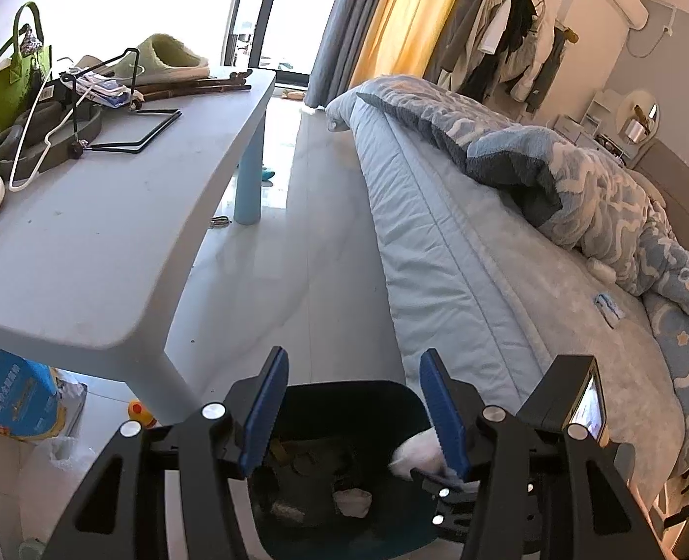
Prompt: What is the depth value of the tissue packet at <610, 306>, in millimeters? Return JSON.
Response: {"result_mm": 306}

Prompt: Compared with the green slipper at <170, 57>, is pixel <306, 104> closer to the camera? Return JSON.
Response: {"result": false}

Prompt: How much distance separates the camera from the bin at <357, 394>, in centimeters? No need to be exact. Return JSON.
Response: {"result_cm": 36}

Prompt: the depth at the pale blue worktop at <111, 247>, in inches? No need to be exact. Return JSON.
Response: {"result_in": 7}

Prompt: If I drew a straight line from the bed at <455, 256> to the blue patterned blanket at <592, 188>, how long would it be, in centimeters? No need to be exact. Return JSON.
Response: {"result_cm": 25}

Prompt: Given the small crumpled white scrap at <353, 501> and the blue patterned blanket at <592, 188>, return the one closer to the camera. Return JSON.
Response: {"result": "blue patterned blanket"}

